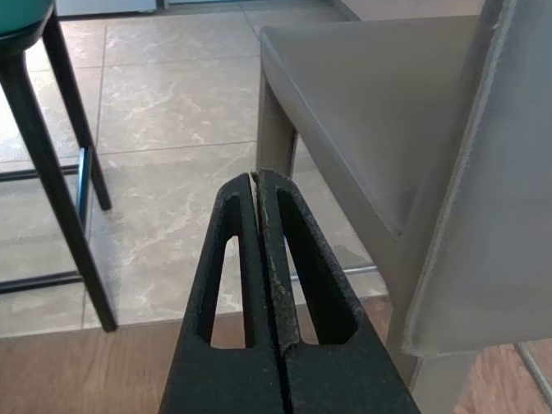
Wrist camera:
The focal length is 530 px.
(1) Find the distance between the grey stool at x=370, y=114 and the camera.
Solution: 420 mm.
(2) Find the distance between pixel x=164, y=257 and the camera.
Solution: 1087 mm.
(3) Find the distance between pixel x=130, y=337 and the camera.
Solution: 923 mm.
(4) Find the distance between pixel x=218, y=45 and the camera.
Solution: 1994 mm.
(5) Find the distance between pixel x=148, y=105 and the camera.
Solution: 1599 mm.
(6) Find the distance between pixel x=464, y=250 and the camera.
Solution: 252 mm.
